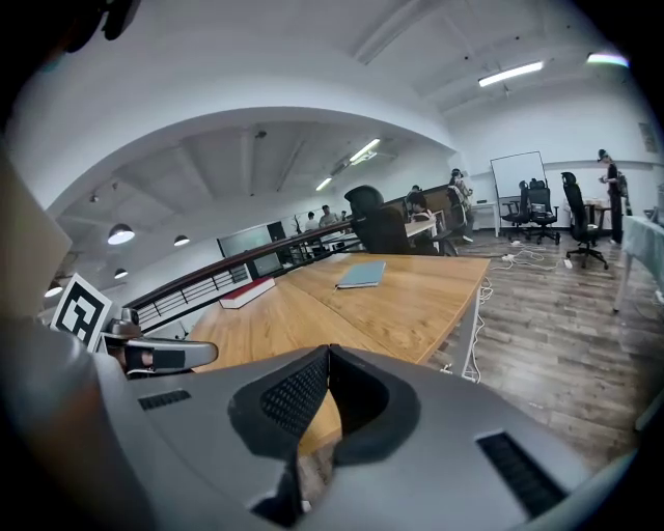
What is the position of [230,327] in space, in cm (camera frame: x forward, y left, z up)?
(46.8, 34.4, -20.1)

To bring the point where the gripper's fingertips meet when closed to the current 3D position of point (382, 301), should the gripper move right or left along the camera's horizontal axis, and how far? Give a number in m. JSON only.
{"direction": "right", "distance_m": 0.137}

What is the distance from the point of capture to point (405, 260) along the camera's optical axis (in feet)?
1.99

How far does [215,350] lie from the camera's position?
0.16 m

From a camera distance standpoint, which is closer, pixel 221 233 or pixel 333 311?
pixel 333 311

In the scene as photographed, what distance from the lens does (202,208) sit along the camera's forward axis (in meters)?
4.17

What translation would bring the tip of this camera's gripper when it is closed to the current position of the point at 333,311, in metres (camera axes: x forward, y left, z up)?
(0.298, -0.014, -0.060)

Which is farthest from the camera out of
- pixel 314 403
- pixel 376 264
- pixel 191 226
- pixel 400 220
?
pixel 191 226

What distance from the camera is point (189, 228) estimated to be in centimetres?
411.2

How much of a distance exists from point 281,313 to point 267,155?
14.943 feet

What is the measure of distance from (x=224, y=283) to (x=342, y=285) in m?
5.90

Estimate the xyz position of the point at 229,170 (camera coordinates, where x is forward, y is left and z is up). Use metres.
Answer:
(3.463, 2.789, 2.722)

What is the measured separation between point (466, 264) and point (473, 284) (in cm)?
13.7

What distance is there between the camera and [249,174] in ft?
13.12

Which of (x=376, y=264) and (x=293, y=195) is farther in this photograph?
(x=293, y=195)

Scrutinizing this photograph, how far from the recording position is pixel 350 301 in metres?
0.43

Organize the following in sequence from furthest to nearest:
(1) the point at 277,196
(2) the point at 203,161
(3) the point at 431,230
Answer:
1. (1) the point at 277,196
2. (2) the point at 203,161
3. (3) the point at 431,230

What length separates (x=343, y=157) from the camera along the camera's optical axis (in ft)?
14.44

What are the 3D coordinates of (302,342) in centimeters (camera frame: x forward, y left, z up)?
(31.3, 6.0, -15.7)

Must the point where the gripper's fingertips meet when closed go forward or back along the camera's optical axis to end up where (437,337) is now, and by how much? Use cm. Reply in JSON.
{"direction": "forward", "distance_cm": 11.2}

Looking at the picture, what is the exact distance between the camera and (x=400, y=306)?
1.097 ft

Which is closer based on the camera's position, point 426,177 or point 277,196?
point 426,177

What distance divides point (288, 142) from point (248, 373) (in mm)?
4550

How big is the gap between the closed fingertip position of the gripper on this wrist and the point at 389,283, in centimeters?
40.3

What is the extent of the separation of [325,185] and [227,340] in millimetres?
6581

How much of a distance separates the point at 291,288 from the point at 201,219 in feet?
18.88

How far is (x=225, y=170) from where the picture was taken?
3384 mm
